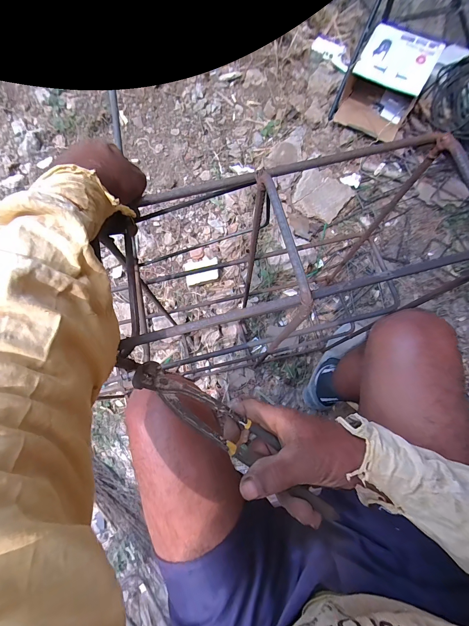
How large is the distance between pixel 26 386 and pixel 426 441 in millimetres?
380

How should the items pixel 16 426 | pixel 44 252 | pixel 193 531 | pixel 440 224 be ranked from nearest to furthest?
pixel 16 426, pixel 44 252, pixel 193 531, pixel 440 224

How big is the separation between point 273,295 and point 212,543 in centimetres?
64.5

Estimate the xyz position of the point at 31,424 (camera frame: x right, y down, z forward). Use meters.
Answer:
(-0.091, 0.050, 0.126)

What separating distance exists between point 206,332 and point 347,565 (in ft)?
1.889

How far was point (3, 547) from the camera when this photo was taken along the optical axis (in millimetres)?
95

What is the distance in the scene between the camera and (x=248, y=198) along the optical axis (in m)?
0.896

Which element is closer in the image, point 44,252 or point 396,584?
point 44,252

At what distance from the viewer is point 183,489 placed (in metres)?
0.302

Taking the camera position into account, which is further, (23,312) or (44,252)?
(44,252)

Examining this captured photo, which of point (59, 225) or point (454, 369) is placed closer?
point (59, 225)

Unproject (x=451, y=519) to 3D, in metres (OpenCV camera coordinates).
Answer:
(0.184, 0.175, 0.236)

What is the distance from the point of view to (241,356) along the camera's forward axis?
792 millimetres

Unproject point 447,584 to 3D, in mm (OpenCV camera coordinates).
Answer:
(232, 296, 304)

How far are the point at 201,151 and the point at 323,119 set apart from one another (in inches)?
17.42

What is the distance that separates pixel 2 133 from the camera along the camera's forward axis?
3.179ft

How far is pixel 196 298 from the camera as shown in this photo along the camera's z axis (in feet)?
2.734

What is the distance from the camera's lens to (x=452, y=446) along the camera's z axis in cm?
30.5

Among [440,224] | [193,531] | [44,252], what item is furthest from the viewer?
[440,224]

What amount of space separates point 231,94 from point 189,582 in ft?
4.182

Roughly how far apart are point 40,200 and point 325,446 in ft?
0.927

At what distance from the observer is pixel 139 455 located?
310mm

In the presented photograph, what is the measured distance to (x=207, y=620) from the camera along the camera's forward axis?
29.9cm
